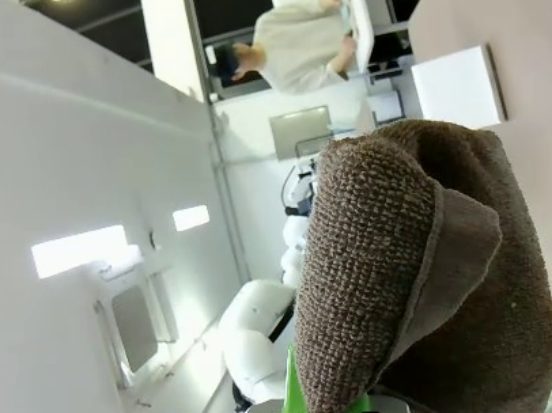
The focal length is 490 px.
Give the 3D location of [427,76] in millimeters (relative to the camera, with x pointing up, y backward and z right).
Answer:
(191, -684, 219)

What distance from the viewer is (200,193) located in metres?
5.198

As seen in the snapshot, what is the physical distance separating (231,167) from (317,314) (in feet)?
19.138

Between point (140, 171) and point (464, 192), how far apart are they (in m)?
4.011

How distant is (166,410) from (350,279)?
354.9 centimetres

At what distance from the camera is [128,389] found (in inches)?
113.34

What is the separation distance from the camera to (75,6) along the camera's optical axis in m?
5.453

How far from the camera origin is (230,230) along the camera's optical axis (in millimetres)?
5867

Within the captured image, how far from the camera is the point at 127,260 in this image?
3354 mm

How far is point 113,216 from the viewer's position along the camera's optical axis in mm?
3325

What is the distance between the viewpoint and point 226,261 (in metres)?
5.526

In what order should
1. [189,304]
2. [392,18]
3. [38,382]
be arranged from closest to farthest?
[392,18]
[38,382]
[189,304]

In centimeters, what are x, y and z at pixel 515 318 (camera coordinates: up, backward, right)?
(-3.2, -13.0, 6.9)

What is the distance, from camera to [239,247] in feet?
19.483

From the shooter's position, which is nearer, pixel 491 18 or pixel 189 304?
pixel 491 18

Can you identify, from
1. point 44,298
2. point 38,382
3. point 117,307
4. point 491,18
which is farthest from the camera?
point 117,307

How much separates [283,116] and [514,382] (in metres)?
5.770

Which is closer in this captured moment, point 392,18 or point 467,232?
point 467,232

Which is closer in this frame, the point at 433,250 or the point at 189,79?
the point at 433,250

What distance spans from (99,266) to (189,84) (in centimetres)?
317.3

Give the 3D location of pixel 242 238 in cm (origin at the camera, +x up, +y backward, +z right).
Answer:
(-38.1, -593.5, -40.1)

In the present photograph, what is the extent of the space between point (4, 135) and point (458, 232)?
8.874 ft

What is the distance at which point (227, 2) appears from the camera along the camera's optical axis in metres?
5.684
